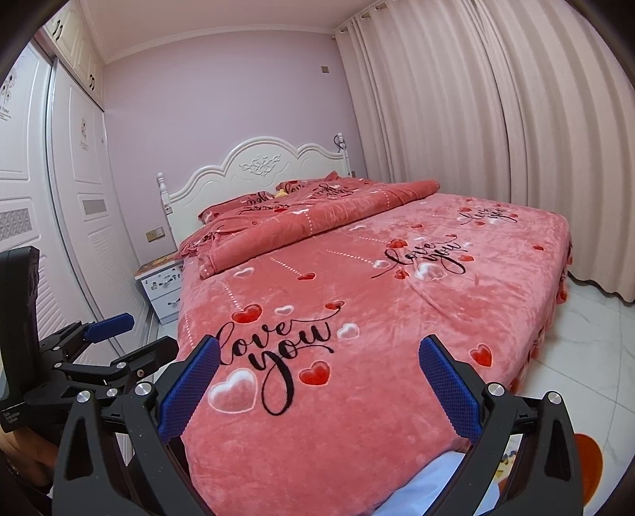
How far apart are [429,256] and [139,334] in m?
1.682

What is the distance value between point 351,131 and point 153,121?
6.601ft

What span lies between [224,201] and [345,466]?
2120 millimetres

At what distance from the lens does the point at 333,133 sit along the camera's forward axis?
2301mm

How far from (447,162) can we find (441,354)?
2.068 m

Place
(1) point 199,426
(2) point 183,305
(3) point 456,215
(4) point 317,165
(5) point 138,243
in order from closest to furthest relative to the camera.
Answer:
(1) point 199,426 → (2) point 183,305 → (3) point 456,215 → (5) point 138,243 → (4) point 317,165

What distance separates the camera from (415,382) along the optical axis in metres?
0.330

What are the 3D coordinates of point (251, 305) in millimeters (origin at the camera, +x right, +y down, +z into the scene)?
(-182, 102, 668)

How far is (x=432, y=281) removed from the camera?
58.4 cm

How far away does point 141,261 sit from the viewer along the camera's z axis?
176.9cm

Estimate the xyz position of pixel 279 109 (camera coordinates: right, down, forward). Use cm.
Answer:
(-35.6, -152.9, 197.4)

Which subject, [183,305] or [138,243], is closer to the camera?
[183,305]

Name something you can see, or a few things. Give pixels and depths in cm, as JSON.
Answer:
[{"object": "white headboard", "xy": [258, 167], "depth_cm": 204.7}]

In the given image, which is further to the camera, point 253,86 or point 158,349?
point 253,86

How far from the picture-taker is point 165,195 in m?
1.710

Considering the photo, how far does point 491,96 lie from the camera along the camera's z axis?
1039 millimetres

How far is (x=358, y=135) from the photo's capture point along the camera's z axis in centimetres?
242.6

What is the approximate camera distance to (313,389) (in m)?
0.361
